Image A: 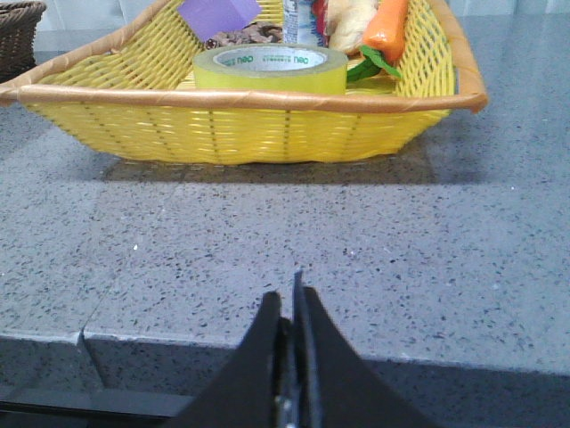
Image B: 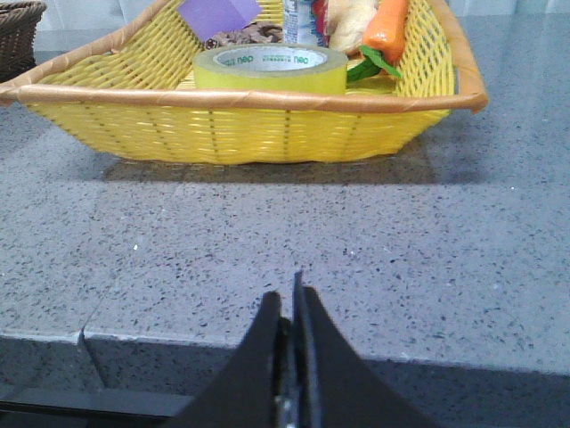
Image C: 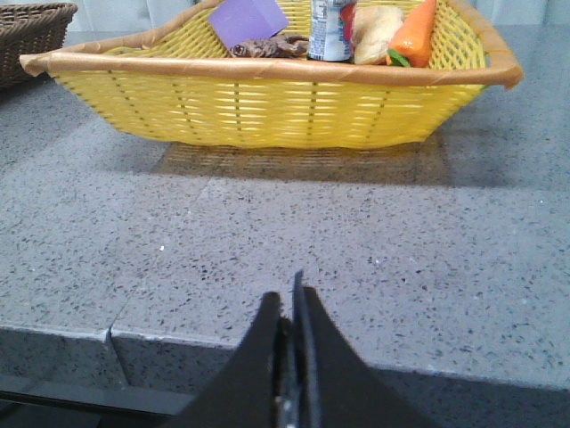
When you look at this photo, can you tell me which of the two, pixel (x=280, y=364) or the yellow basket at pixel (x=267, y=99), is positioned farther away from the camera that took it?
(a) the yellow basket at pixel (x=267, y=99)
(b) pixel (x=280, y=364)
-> a
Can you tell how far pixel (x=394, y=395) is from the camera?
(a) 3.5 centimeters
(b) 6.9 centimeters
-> b
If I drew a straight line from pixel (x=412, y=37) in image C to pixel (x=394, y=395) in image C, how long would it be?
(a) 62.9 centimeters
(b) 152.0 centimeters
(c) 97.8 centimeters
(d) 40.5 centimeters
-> d
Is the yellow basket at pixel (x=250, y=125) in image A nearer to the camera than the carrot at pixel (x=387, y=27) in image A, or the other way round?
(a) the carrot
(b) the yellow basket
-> b
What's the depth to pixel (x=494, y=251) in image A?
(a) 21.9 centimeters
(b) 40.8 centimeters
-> a
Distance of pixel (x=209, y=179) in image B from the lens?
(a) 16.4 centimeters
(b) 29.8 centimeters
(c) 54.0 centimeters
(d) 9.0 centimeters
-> b
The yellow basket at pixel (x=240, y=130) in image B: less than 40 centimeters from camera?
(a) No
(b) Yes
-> b
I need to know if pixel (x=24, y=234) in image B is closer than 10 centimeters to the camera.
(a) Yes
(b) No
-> b
